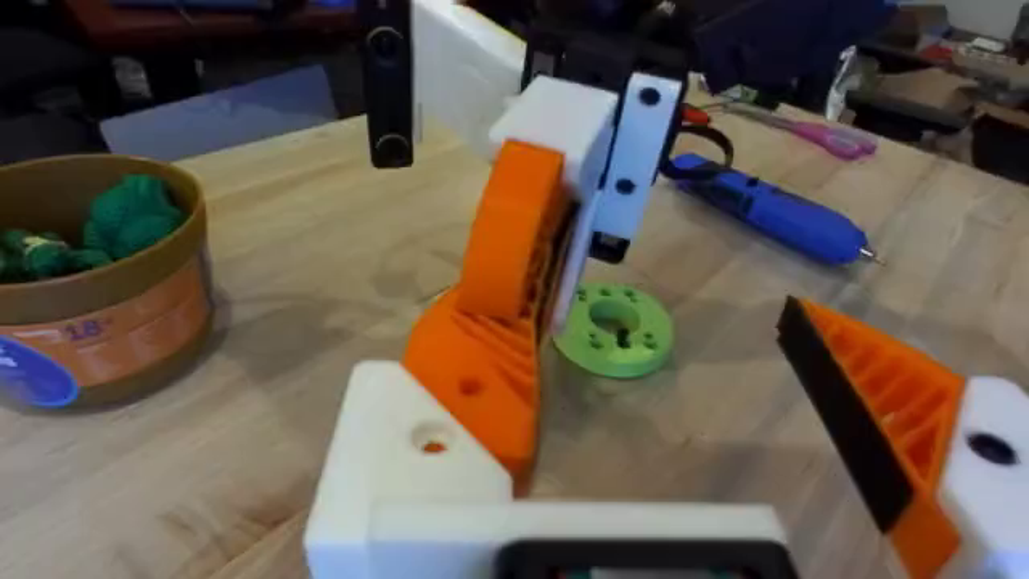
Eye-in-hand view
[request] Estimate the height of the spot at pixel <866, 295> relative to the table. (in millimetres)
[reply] 0 mm.
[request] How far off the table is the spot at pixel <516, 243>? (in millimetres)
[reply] 204 mm.
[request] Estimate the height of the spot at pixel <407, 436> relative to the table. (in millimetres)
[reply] 217 mm.
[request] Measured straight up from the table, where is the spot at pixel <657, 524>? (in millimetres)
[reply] 227 mm.
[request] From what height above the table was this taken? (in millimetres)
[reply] 285 mm.
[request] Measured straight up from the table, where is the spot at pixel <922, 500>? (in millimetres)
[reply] 214 mm.
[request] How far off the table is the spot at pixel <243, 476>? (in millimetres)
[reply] 0 mm.
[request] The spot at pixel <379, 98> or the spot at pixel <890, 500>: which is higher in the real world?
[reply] The spot at pixel <890, 500>.
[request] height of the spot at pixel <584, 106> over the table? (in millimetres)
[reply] 213 mm.
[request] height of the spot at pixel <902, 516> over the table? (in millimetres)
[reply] 208 mm.
